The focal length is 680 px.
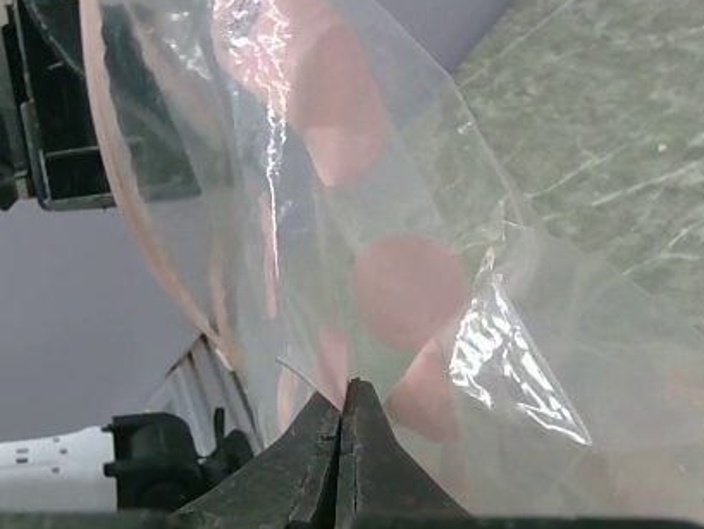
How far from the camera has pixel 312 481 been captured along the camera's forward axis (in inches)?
3.40

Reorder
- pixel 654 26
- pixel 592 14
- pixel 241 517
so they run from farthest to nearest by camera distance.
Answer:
pixel 592 14, pixel 654 26, pixel 241 517

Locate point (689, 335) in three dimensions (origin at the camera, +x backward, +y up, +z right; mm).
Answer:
(-416, -44, 213)

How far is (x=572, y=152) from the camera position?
0.589 metres

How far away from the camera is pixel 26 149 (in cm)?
32.1

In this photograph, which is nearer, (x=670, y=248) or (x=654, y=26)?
(x=670, y=248)

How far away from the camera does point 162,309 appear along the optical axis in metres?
0.829

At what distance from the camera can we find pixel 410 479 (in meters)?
0.087

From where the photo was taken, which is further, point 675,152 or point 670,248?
point 675,152

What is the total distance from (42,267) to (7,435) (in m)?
0.228

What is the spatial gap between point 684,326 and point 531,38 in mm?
408

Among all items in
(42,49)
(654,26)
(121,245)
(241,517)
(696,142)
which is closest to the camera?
(241,517)

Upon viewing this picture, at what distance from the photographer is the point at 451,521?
1.31 inches

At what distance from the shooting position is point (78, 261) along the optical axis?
767mm

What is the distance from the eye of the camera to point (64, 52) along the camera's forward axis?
0.303 meters

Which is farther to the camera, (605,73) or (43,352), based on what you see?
(43,352)

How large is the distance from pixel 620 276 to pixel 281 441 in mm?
424

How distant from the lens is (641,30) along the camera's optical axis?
0.611 metres

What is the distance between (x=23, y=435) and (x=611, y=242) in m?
0.719

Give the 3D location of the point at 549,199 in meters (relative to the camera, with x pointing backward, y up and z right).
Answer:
(-0.577, 0.055, 0.169)

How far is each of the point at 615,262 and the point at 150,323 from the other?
559 mm

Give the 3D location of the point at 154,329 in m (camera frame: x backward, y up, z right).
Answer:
(-0.836, -0.081, -0.243)

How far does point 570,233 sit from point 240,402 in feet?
1.288
